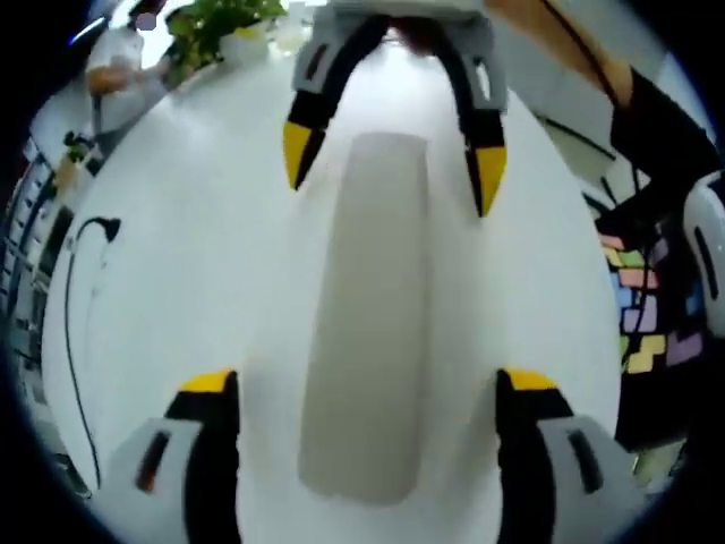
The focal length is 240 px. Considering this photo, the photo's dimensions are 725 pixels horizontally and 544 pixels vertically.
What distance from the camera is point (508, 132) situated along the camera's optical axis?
0.216 metres

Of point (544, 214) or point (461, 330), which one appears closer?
point (461, 330)

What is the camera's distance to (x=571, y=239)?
15.3cm

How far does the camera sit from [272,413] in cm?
11.2

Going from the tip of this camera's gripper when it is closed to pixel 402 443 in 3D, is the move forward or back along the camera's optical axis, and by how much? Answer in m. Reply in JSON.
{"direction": "back", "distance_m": 0.021}

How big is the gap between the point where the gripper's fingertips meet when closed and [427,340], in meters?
0.037

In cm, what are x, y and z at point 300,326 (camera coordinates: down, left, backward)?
(3.4, 4.1, -13.4)

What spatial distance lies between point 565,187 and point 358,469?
12.05 inches

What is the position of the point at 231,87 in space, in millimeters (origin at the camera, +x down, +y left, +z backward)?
(-409, 314, -347)

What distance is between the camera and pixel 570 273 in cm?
14.0

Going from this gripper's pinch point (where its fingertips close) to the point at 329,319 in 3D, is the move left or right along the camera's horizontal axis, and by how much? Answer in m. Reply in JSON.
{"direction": "left", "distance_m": 0.022}

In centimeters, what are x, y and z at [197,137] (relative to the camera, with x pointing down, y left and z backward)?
(-20.3, 26.7, -25.1)

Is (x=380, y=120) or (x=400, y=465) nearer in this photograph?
(x=400, y=465)

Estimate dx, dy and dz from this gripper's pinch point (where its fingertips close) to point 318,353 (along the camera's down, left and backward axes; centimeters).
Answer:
(-0.3, 2.7, -0.2)

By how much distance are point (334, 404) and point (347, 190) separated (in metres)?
0.148

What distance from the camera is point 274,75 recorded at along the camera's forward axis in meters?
0.338

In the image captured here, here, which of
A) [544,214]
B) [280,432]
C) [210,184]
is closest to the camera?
[280,432]

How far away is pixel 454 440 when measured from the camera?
4.01 inches

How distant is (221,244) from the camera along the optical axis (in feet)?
0.531

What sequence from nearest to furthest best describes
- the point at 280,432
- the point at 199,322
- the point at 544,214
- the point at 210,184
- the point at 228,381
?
the point at 228,381
the point at 280,432
the point at 199,322
the point at 544,214
the point at 210,184

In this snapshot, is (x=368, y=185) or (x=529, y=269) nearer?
(x=529, y=269)

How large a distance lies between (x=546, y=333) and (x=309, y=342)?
154 millimetres

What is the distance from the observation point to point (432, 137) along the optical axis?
0.671 ft

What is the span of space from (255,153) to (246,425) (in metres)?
0.245

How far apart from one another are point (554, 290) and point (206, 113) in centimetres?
56.2

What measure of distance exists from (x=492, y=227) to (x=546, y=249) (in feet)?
0.170

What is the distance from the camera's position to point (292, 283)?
146mm
